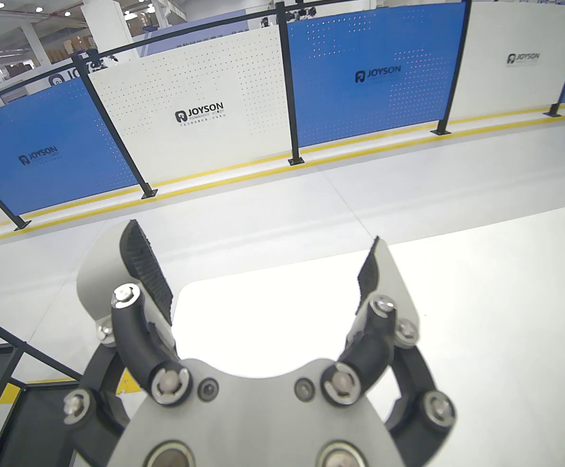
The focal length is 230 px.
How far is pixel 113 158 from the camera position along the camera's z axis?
5.858 feet

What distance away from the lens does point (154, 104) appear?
1.602 meters

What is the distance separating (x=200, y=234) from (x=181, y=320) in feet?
3.969

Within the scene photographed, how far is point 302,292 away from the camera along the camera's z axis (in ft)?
1.397

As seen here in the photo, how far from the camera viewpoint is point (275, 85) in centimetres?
169.4

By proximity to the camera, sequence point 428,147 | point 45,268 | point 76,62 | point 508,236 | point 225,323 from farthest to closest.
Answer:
point 428,147, point 45,268, point 76,62, point 508,236, point 225,323

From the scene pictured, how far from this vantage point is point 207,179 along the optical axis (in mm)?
2012

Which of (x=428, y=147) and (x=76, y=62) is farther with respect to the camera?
(x=428, y=147)

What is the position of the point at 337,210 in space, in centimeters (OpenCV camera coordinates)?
(36.4, -15.6, 153.3)

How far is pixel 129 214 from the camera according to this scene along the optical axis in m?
1.837

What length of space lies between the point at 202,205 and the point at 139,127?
803 mm

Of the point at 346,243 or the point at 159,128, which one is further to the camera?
the point at 159,128

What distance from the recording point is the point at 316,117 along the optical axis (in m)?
1.912

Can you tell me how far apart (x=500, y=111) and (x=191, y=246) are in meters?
3.123

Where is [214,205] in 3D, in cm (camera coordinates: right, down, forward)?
(-54.0, -22.2, 175.0)

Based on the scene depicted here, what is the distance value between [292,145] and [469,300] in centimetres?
187.3

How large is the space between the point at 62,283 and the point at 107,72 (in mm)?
1502

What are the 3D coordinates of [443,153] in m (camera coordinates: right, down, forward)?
(1.296, -0.642, 1.856)

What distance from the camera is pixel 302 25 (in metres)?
1.491

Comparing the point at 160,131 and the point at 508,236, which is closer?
the point at 508,236

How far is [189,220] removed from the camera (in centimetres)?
166.1

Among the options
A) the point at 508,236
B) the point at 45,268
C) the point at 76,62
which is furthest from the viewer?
the point at 45,268

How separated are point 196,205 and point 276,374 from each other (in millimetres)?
1667
